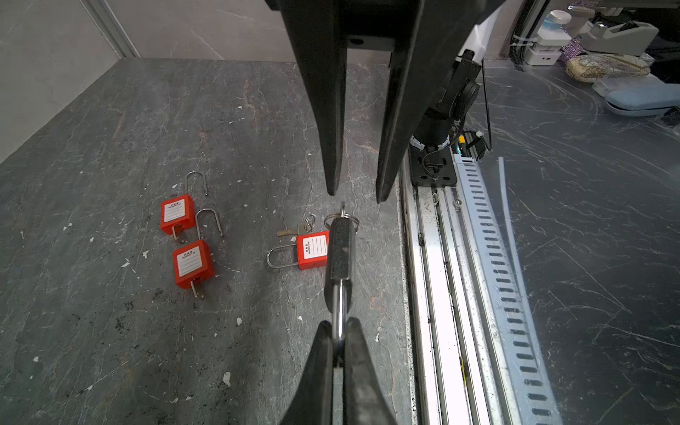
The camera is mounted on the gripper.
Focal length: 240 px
the spot at [433, 391] vs the spot at [617, 185] farther: the spot at [617, 185]
more distant of the spot at [486, 109] / the spot at [280, 409]: the spot at [486, 109]
the spot at [100, 295] rearward offset from the spot at [548, 382]: 5.6 centimeters
depth of the spot at [446, 237]: 33.6 centimeters
the spot at [100, 295] distance from the spot at [446, 237]: 45.6 centimeters
